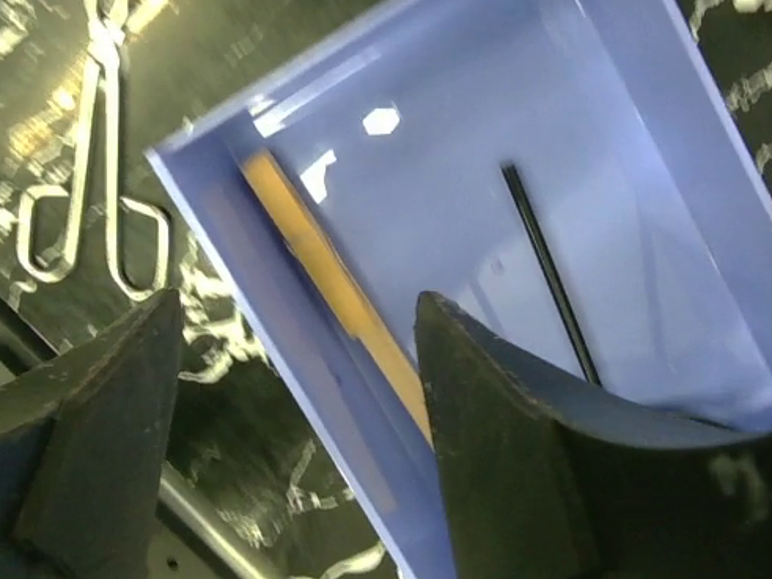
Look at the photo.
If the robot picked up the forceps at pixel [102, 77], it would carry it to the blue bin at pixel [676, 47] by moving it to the right in the frame.
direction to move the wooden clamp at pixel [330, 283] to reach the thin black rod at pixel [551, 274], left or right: right
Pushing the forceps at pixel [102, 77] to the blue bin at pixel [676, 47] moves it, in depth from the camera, closer
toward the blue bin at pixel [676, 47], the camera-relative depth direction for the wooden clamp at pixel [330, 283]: closer
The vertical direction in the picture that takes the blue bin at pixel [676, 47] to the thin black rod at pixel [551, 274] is down.
